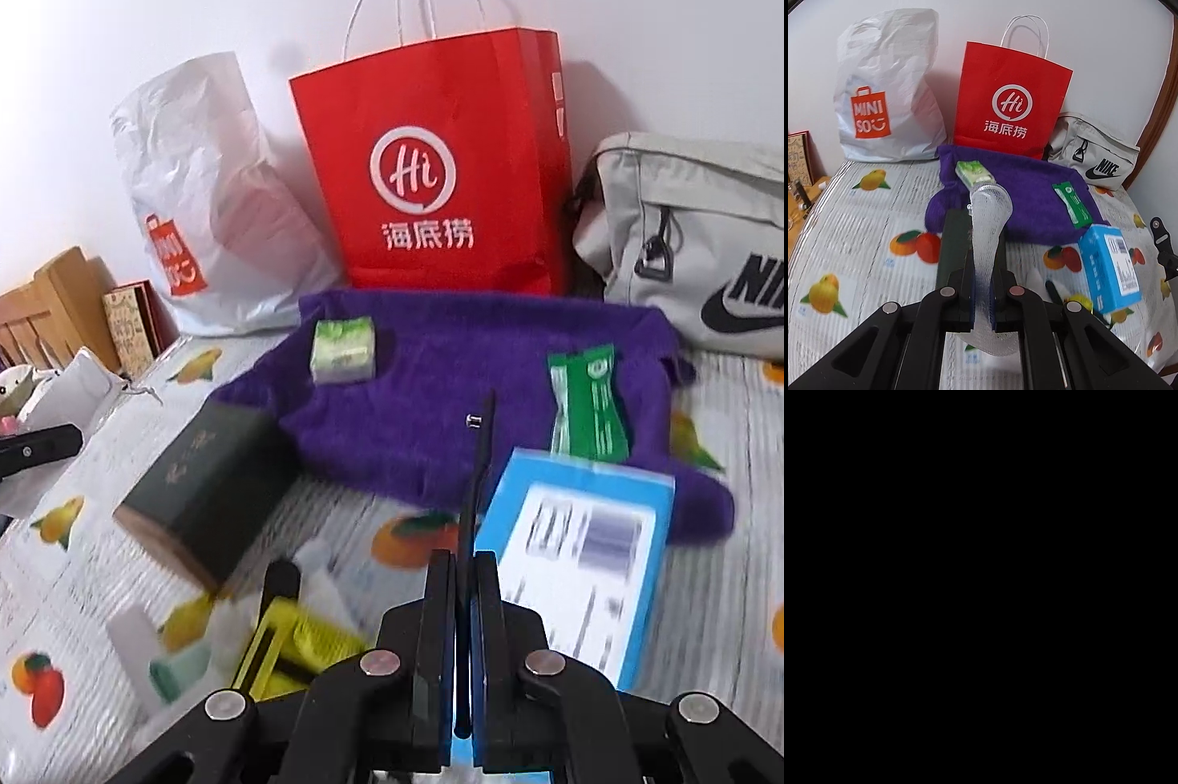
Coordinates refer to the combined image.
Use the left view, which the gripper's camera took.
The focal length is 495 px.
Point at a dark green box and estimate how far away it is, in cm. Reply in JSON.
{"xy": [204, 487], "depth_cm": 28.3}
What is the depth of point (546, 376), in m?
0.396
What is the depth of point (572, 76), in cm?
39.0
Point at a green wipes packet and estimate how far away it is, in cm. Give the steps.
Position in the image: (588, 407)
Endpoints: (558, 413), (620, 403)
Span in the image = sqrt((620 - 558)**2 + (413 - 403)**2) = 63 px
Real span ~ 4.6 cm
Distance = focal length * real span / span in the image = 495 * 4.6 / 63 = 36.1 cm
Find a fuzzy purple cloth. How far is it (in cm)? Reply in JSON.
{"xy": [468, 383], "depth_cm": 40.6}
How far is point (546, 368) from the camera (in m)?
0.404
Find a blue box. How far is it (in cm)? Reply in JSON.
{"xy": [580, 544], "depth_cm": 21.7}
